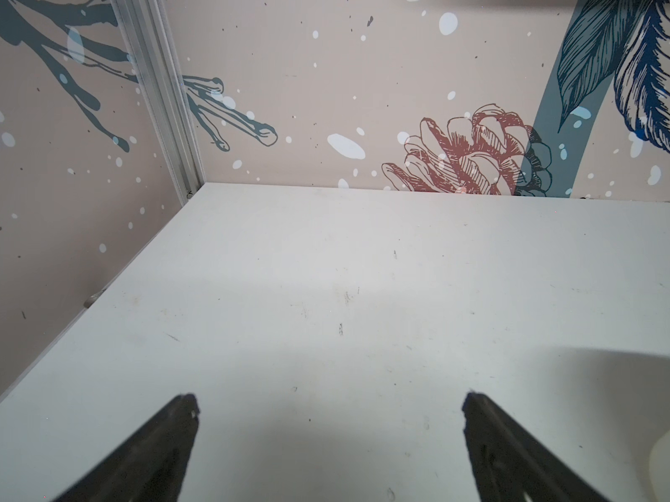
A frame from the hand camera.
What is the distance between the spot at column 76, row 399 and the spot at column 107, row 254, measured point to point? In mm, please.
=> I get 198 mm.
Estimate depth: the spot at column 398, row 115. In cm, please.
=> The camera is 42.8 cm from the spot at column 398, row 115.
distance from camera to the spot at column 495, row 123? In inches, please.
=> The depth is 16.8 in.
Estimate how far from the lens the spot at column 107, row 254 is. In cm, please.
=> 34.6 cm from the camera.
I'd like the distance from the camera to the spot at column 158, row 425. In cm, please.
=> 7.7 cm or so.
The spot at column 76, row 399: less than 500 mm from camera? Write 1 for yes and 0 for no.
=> 1
